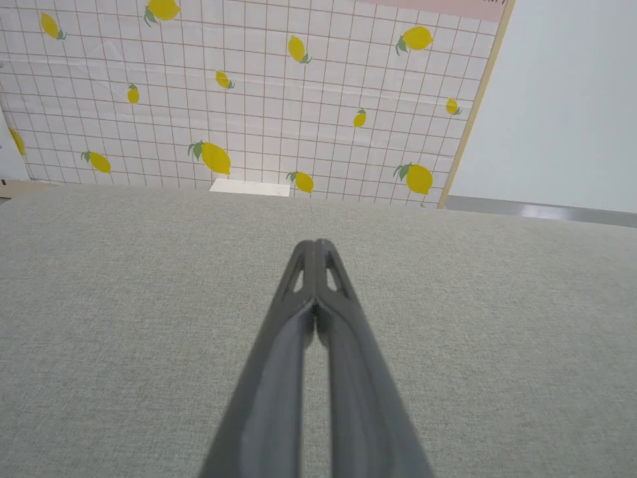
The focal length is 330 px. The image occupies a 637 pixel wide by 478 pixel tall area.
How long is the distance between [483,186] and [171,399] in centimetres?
121.5

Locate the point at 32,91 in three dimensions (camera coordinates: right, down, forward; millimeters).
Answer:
(-758, -392, 780)

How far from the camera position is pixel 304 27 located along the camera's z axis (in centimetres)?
72.9

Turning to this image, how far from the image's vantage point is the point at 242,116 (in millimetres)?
841

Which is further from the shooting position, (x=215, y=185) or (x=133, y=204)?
(x=215, y=185)

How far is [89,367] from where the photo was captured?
204mm

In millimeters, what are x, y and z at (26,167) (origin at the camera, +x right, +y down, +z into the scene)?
(-888, -217, 908)

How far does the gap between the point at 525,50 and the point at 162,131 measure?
1057 millimetres

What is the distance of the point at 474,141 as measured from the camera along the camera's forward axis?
106.6cm

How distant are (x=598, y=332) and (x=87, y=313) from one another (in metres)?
0.421

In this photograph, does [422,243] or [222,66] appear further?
[222,66]

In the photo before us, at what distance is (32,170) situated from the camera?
2.999ft

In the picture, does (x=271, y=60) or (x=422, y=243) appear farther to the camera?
(x=271, y=60)

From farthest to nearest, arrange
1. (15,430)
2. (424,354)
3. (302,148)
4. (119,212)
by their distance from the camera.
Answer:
(302,148) > (119,212) > (424,354) > (15,430)

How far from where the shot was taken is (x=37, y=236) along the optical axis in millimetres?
314

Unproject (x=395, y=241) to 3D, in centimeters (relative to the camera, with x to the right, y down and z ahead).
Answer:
(8.5, 0.3, 36.5)

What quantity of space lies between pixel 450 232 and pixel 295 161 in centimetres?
60.3

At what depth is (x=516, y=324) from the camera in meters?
0.279

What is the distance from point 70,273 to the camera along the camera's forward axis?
27.0cm

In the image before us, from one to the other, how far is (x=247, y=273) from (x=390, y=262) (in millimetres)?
142

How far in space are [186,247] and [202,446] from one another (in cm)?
18.5

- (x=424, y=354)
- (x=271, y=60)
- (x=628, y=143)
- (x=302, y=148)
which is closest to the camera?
(x=424, y=354)

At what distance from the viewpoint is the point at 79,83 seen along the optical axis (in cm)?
77.6
